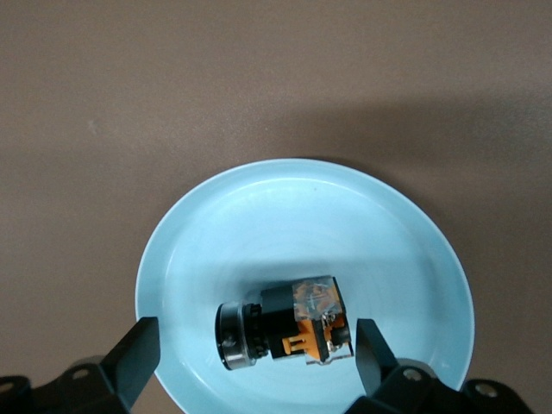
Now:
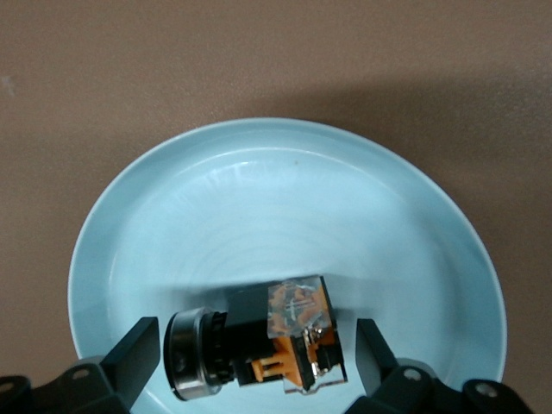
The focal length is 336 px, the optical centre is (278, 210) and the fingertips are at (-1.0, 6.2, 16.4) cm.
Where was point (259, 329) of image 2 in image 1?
[288, 314]
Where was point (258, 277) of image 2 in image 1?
[284, 274]
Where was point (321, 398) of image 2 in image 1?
[334, 367]
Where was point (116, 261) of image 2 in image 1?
[172, 263]
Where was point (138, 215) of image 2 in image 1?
[190, 228]
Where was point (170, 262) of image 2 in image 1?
[214, 264]
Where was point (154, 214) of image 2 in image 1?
[203, 227]
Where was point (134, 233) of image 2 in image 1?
[187, 241]
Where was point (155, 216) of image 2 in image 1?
[203, 228]
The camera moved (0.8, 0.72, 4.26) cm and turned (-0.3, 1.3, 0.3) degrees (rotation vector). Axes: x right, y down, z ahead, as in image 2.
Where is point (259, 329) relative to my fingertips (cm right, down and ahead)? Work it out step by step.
In image 1: (288, 314)
Lens distortion: small
With the camera's turn undone = (288, 314) rotated by (0.3, -1.3, -0.3) degrees = (281, 312)
Shift in x = 281 − 259 = 22 px
Pixels from centre = 281 − 278 = 3 px
Depth = (focal length × move right − pixels from centre × move ahead) ÷ shift = (336 × 0.8 − 3 × 4.26) ÷ 22 = (268.8 − 12.78) ÷ 22 = 256.02 ÷ 22 = 11.6 cm
Right of the camera = (x − centre x) × depth ÷ focal length = (259 − 278) × 11.6 ÷ 336 = -0.7 cm
Down from the camera = (y − centre y) × depth ÷ focal length = (329 − 210) × 11.6 ÷ 336 = 4.1 cm
From the fingertips = (right, down, depth) − fingertips = (-0.7, 4.1, 11.6) − (-1.0, 6.2, 16.4) = (0.3, -2.1, -4.8) cm
Between the fingers? no
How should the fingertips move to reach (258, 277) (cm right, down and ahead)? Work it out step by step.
In image 1: (284, 274)
Lens distortion: small
With the camera's turn undone = (284, 274) rotated by (0.3, -1.3, -0.3) degrees = (277, 272)
Shift in x = 277 − 258 = 19 px
Pixels from centre = 277 − 278 = -1 px
Depth = (focal length × move right − pixels from centre × move ahead) ÷ shift = (336 × 0.8 − (-1) × 4.26) ÷ 19 = (268.8 − (-4.26)) ÷ 19 = 273.06 ÷ 19 = 14.4 cm
Right of the camera = (x − centre x) × depth ÷ focal length = (258 − 278) × 14.4 ÷ 336 = -0.9 cm
Down from the camera = (y − centre y) × depth ÷ focal length = (277 − 210) × 14.4 ÷ 336 = 2.9 cm
From the fingertips = (right, down, depth) − fingertips = (-0.9, 2.9, 14.4) − (-1.0, 6.2, 16.4) = (0.1, -3.3, -2.0) cm
Between the fingers? no
